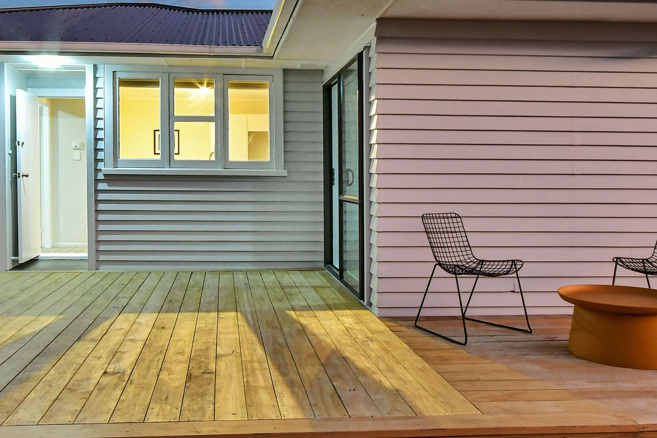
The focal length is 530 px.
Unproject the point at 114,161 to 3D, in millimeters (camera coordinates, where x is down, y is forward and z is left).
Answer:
(-603, 5169, 2211)

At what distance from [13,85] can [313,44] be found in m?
3.34

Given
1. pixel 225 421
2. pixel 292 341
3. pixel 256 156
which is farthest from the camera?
pixel 256 156

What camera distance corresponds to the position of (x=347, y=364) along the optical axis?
277 cm

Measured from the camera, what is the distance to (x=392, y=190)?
3866mm

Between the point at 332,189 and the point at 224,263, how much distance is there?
1.37 meters

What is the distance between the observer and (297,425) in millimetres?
1976

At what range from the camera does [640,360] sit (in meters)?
2.89

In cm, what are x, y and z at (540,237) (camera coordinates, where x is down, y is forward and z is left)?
(11, 412, -150)

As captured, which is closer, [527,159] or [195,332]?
[195,332]

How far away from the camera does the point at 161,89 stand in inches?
205

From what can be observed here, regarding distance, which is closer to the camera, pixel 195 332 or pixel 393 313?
pixel 195 332

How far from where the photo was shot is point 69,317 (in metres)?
3.52

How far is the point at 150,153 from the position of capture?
17.4ft

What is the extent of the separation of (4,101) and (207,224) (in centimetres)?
247

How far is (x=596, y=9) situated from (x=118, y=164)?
4307mm

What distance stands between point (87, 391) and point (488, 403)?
167 centimetres

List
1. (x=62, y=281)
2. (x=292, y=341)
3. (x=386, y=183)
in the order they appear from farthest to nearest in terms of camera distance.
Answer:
1. (x=62, y=281)
2. (x=386, y=183)
3. (x=292, y=341)

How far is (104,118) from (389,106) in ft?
9.96

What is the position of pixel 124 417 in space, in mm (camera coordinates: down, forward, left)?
(731, 1984, 775)

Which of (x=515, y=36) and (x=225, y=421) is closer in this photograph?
(x=225, y=421)

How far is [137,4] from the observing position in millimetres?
7746

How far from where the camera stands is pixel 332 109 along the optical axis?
5341mm
